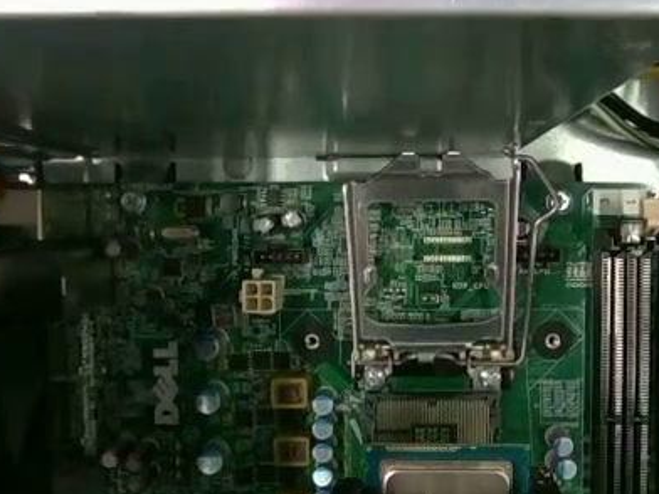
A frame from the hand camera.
Query: closer one? the spot at (219, 217) / the spot at (417, 101)
Result: The spot at (417, 101)
Query: Need the closer of the spot at (135, 486) and the spot at (9, 301) to the camera.
Result: The spot at (9, 301)
Query: For this image, determine the depth of the spot at (152, 177). Answer in centimetres.
Result: 22 cm
Query: What distance separates the spot at (545, 37) from the camera? Answer in centimetres.
Result: 7 cm
